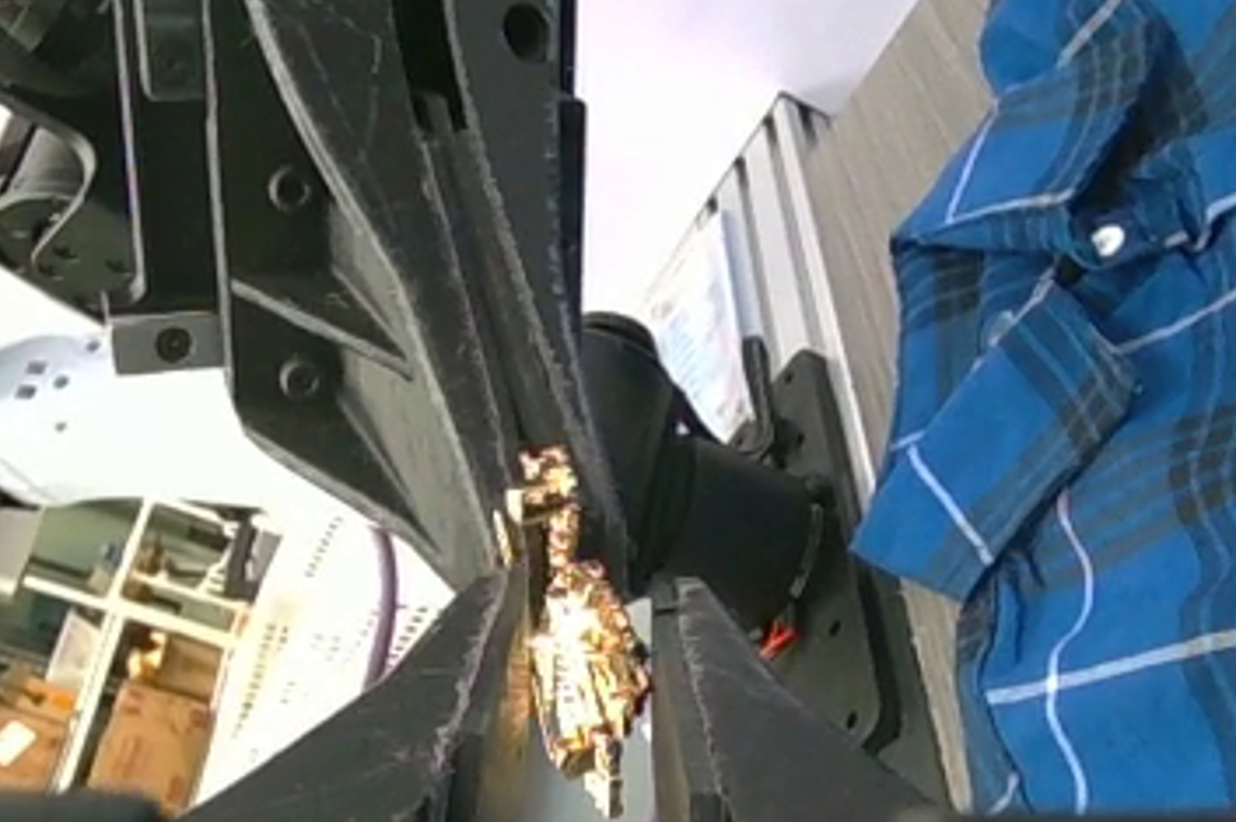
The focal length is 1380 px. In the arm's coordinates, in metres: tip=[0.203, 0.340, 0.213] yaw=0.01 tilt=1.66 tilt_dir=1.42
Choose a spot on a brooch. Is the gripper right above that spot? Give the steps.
Brooch: at (589, 666)
Where the gripper would land: (599, 605)
Offset right in the image ≈ -0.002 m
Offset up in the image ≈ -0.007 m
Image right, in the arm's axes = (cos(yaw), sin(yaw)) = (cos(0.01), sin(0.01)) = (1.000, 0.010)
Image up, in the arm's axes = (-sin(yaw), cos(yaw)) = (-0.010, 1.000)
Move = offset right * image right + offset up * image up = -0.002 * (1.000, 0.010) + (-0.007) * (-0.010, 1.000) = (-0.002, -0.007) m
Target = tip + move = (0.203, 0.340) + (-0.002, -0.007) = (0.201, 0.333) m
Length of the move = sqrt((-0.002)^2 + (-0.007)^2) = 0.007 m
Lined up (within 0.02 m)? 0.007 < 0.02, so yes
